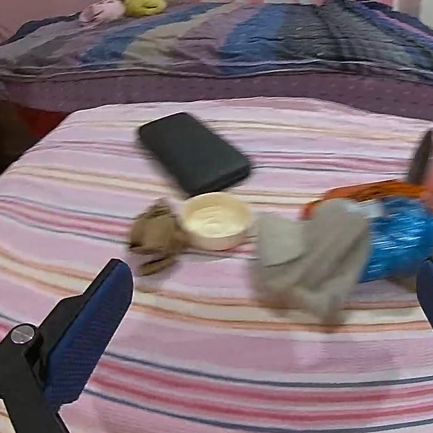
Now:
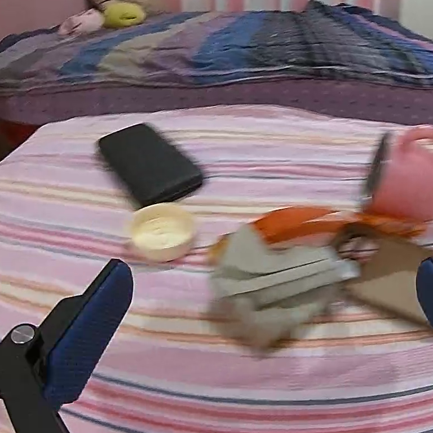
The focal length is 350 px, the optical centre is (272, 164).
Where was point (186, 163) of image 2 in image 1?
[233, 153]
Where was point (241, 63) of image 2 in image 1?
[269, 56]
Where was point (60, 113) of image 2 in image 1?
[83, 101]
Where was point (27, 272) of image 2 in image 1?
[74, 261]
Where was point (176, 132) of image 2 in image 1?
[217, 122]
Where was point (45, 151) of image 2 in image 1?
[81, 138]
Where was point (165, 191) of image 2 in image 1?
[214, 181]
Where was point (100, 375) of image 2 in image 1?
[164, 365]
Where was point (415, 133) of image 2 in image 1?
out of view
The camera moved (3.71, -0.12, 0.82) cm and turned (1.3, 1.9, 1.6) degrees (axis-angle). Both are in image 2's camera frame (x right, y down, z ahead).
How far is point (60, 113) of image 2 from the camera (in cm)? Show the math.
Same point in image 1: (83, 101)
Lens distortion: too large to triangulate
Estimated depth ≈ 93.9 cm
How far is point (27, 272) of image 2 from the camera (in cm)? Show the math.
Same point in image 1: (74, 261)
Lens distortion: too large to triangulate
Estimated depth ≈ 22.8 cm
